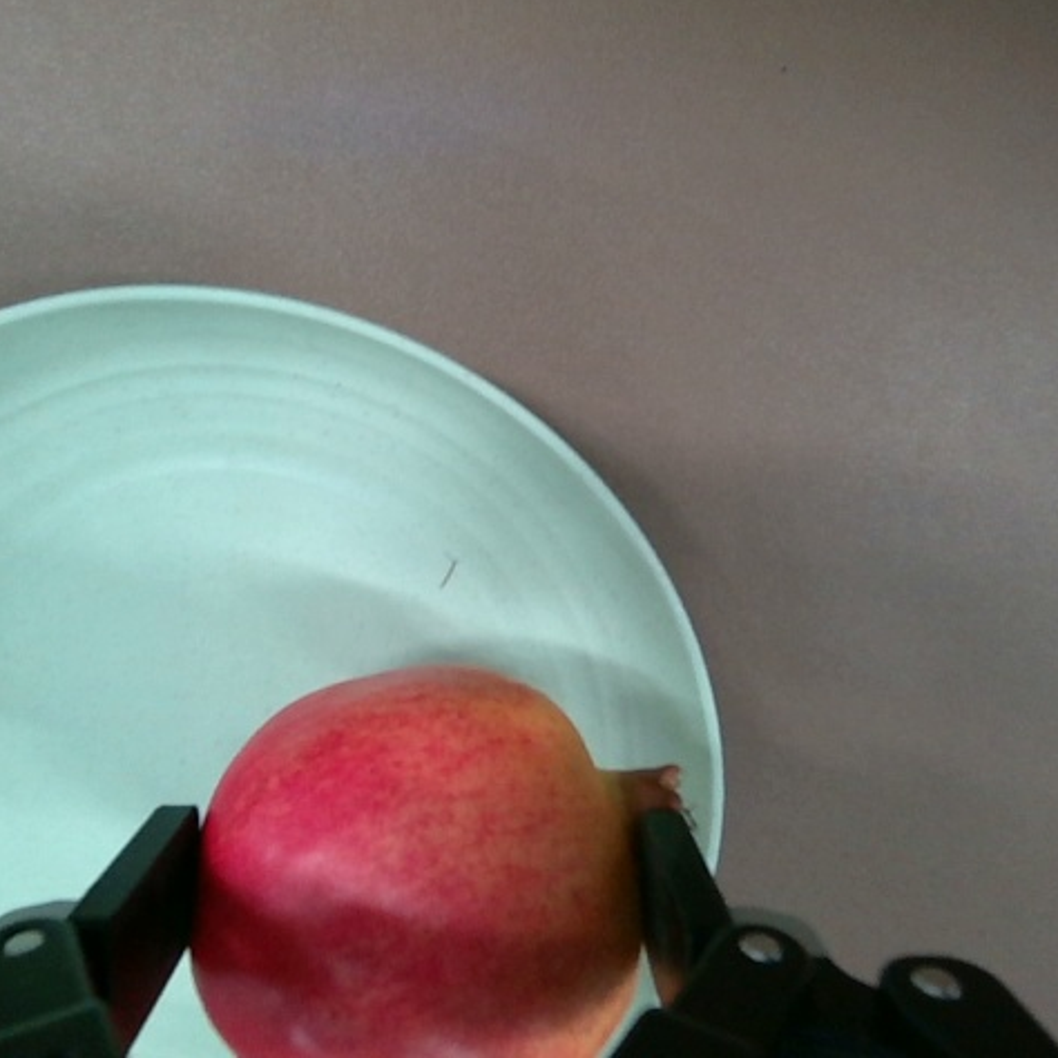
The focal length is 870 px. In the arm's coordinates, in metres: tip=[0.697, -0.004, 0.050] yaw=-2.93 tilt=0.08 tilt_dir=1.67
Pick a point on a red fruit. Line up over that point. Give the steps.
Red fruit: at (420, 862)
Where the gripper would land: (426, 840)
Error right in the image: about 0.003 m
Error up in the image: about 0.022 m, after correcting for the viewing angle (in raw pixels, the point is below the landing spot)
Image right, in the arm's axes = (cos(yaw), sin(yaw)) = (cos(-2.93), sin(-2.93)) = (-0.978, -0.210)
Image up, in the arm's axes = (-sin(yaw), cos(yaw)) = (0.210, -0.978)
Move = error right * image right + error up * image up = 0.003 * (-0.978, -0.210) + 0.022 * (0.210, -0.978) = (0.002, -0.022) m
New position = tip + move = (0.697, -0.004) + (0.002, -0.022) = (0.699, -0.026) m
Length of the move = sqrt(0.002^2 + (-0.022)^2) = 0.022 m
Lined up before moving (within 0.02 m)? 0.022 >= 0.02, so no
